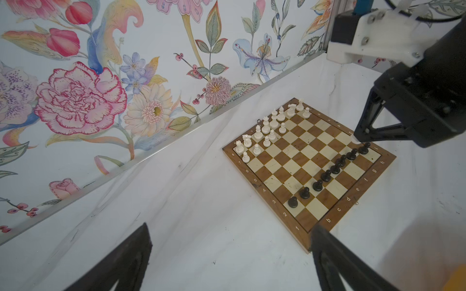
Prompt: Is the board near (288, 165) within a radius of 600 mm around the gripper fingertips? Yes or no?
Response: yes

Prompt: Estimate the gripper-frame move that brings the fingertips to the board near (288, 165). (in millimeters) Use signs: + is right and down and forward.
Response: (119, 98, 210)

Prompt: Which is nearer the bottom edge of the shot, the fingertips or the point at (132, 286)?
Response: the point at (132, 286)

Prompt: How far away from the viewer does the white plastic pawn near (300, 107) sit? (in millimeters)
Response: 406

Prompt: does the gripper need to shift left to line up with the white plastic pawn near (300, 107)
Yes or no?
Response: no

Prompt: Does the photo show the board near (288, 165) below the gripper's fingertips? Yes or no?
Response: no

